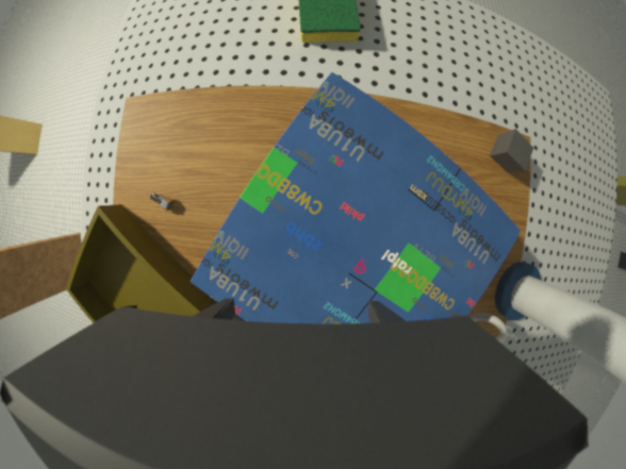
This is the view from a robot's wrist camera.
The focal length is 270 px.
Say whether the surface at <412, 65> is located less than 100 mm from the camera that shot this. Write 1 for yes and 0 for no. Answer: 0
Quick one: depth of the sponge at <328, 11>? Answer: Approx. 246 mm.
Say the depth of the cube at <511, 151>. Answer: Approx. 256 mm.
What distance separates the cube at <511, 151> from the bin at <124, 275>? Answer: Approx. 552 mm.
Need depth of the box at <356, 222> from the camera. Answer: Approx. 213 mm.
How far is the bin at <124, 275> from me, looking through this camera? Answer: Approx. 316 mm.
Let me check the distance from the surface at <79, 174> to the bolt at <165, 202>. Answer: Approx. 1503 mm.
